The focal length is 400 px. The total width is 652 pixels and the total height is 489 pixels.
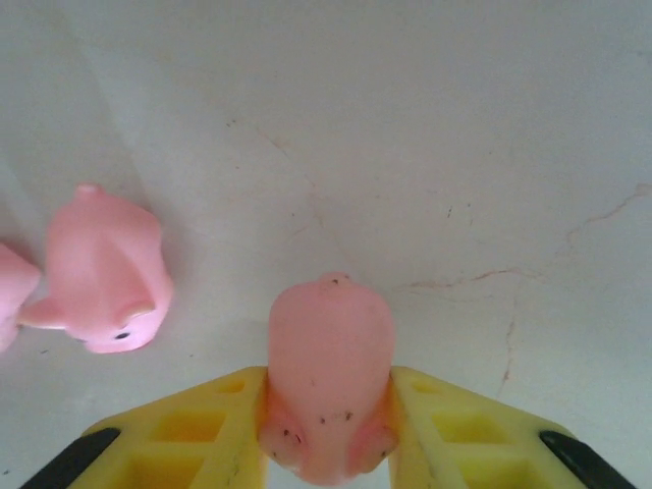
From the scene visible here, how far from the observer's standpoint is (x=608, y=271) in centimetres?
13.1

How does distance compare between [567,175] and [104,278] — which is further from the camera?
[567,175]

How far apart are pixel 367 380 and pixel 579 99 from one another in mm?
115

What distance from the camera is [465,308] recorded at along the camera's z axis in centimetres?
13.1

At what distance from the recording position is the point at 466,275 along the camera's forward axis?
13.1 cm

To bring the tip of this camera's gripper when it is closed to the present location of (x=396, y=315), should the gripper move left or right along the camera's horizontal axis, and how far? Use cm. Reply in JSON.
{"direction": "right", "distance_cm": 2.2}

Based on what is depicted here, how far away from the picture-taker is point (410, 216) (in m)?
0.130

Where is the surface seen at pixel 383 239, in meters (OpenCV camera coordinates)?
(0.019, -0.001, 0.130)

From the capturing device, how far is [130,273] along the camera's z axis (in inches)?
4.20

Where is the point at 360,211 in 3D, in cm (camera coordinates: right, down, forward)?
(1.2, -1.1, 12.9)

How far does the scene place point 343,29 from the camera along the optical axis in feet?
0.416

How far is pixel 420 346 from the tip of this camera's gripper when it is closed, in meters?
0.048

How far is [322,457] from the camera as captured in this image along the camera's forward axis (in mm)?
80

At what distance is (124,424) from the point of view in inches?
2.57

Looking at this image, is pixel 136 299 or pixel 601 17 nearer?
pixel 136 299

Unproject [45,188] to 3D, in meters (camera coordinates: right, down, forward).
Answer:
(-0.090, -0.018, 0.128)

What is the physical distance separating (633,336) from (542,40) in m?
0.102

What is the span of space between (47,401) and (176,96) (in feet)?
0.357

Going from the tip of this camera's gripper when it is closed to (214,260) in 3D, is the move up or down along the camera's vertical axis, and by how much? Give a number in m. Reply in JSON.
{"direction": "up", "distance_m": 0.029}

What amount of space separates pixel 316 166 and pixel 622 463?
0.143m

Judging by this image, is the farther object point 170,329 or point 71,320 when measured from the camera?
point 170,329

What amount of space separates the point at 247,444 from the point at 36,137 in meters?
0.121

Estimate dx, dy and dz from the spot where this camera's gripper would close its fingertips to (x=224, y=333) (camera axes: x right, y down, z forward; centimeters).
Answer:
(-3.4, -0.5, 3.7)

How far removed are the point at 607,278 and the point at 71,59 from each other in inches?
7.40

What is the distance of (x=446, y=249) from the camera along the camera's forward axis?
13.0 cm
